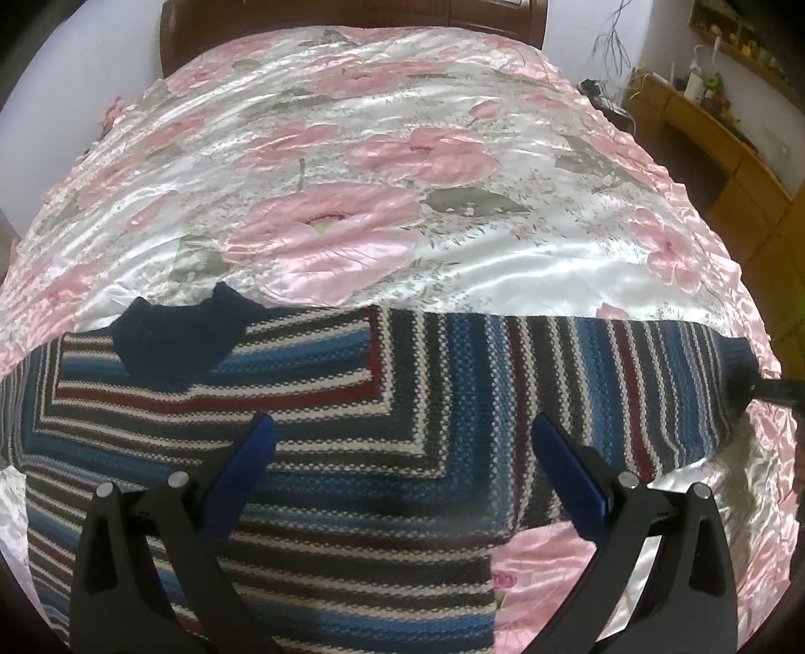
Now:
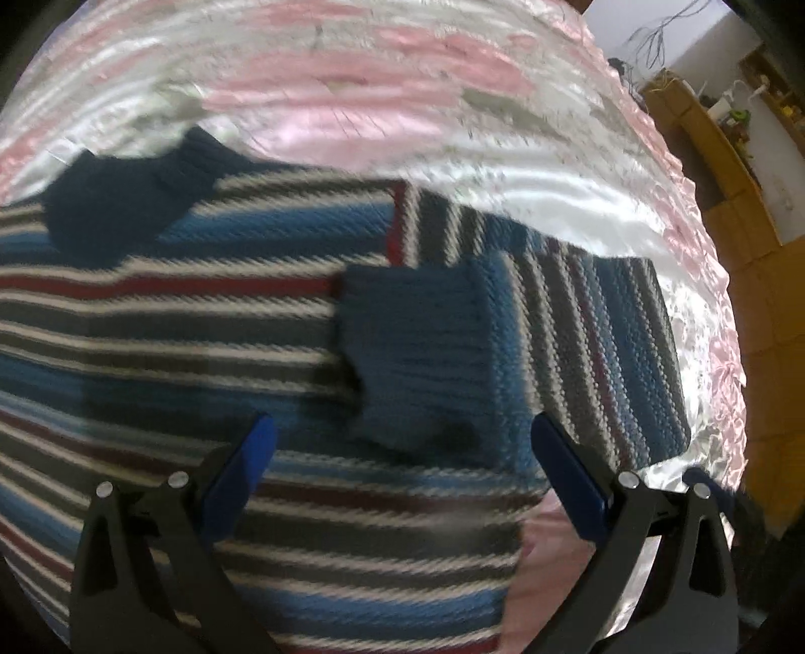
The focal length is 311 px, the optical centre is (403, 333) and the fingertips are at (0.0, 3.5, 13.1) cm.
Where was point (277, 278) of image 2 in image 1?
[297, 395]
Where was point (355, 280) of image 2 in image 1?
[350, 390]
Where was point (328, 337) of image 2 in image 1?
[334, 432]
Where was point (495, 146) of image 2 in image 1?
[454, 246]
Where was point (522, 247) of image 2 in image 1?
[482, 333]
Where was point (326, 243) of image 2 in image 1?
[326, 366]
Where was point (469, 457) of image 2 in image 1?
[438, 507]
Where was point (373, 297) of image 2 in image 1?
[363, 399]
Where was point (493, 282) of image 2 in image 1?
[452, 372]
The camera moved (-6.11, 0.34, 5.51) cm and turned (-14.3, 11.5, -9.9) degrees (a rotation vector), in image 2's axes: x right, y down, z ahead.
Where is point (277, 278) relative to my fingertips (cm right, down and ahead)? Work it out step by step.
In image 1: (297, 395)
Lens distortion: small
Without the rotation = (297, 395) rotated by (14.3, -11.5, 9.9) degrees = (220, 292)
Parallax in x = 220 − 277 = -57 px
Pixels from centre = 220 − 403 = -183 px
Depth = (focal length × move right − pixels from centre × move ahead) / parallax = (311 × (-6.11) − (-183) × 5.51) / (-57) = (-1900.21 − (-1008.33)) / (-57) = -891.88 / (-57) = 15.6 cm
Right of the camera ≈ -6.8 cm
Down from the camera ≈ -2.9 cm
From the fingertips = (right, down, depth) − fingertips = (-6.8, -2.9, 15.6) − (0.0, 3.5, 13.1) = (-6.8, -6.4, 2.5) cm
Is that point where the fingertips would close? no
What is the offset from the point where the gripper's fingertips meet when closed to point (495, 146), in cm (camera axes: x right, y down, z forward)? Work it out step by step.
In image 1: (454, 246)
Lens distortion: too large to triangulate
Depth ≈ 21.3 cm
Right of the camera ≈ 7.5 cm
Down from the camera ≈ -15.3 cm
From the fingertips = (right, down, depth) − fingertips = (7.5, -15.3, 21.3) − (0.0, 3.5, 13.1) = (7.5, -18.8, 8.2) cm
Is that point where the fingertips would close? no
